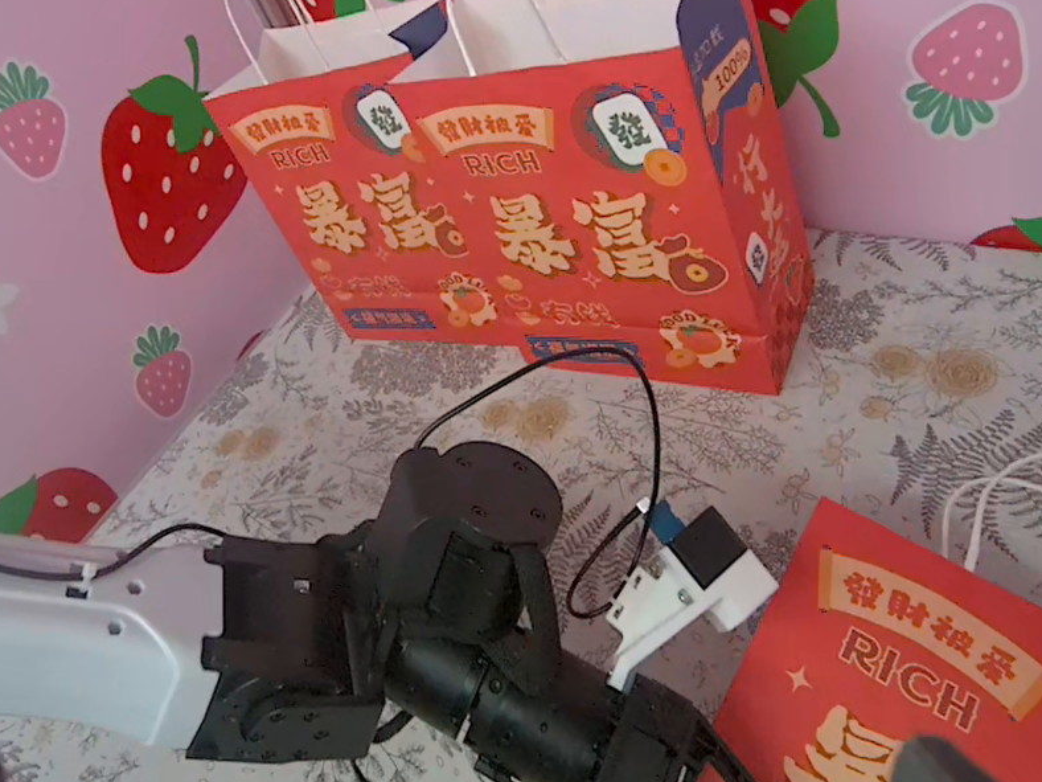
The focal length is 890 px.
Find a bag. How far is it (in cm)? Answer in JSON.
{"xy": [603, 134], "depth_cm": 53.8}
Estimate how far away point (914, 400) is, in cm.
58.5
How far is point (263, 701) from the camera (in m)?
0.375
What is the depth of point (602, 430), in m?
0.676
